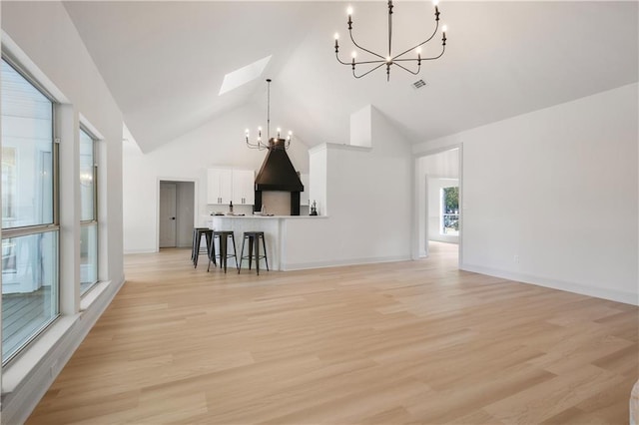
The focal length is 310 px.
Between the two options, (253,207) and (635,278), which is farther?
(253,207)

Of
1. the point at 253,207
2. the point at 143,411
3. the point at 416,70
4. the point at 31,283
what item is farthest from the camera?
the point at 253,207

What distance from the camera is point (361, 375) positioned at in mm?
2041

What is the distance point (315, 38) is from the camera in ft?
17.8

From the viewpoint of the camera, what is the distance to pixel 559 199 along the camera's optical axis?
4383mm

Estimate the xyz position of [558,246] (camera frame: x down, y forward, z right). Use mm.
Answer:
(489, 4410, 3392)

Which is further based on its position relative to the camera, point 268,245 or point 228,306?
point 268,245

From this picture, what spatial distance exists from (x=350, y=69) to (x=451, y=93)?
1831 millimetres

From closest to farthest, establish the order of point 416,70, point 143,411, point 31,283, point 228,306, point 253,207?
point 143,411 < point 31,283 < point 228,306 < point 416,70 < point 253,207

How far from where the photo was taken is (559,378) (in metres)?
2.02

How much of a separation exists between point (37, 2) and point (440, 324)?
3.80m

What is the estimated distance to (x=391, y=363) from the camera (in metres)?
2.20

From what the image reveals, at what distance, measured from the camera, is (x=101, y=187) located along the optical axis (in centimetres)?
358

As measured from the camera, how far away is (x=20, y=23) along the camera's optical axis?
1.61 meters

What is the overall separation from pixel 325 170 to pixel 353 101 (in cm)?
171

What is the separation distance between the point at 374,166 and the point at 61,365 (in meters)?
5.74

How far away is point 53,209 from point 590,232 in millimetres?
5799

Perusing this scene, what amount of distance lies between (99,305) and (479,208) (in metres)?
5.70

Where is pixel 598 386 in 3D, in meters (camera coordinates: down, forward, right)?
(1.09, 1.94, 1.74)

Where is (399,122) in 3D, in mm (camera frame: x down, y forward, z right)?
(-1884, 6480, 1676)

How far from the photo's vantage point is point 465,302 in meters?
3.71

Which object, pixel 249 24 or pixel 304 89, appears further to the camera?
pixel 304 89

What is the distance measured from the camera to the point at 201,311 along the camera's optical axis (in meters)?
3.32
